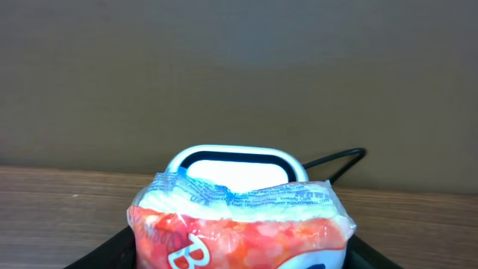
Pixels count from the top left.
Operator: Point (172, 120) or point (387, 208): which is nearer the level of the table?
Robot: point (387, 208)
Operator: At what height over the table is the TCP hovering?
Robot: approximately 0.114 m
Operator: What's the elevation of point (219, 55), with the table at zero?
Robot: approximately 0.136 m
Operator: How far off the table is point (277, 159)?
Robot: approximately 0.094 m
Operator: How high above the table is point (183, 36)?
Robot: approximately 0.148 m
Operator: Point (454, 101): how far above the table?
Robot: approximately 0.111 m
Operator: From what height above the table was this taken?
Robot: approximately 0.197 m
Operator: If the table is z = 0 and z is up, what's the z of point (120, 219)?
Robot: approximately 0.000 m
